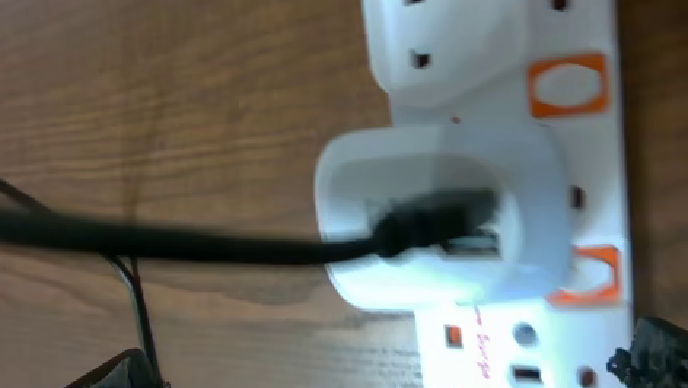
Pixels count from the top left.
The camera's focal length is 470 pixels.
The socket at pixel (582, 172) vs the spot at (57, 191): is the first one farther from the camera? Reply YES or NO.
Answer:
NO
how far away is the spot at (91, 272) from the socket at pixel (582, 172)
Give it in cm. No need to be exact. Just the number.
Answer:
26
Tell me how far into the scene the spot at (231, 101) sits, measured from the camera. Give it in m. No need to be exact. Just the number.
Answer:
0.21
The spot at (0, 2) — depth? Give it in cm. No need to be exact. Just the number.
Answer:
28
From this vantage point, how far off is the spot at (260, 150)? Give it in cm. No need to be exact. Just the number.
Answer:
21
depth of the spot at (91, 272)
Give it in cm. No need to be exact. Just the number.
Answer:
28
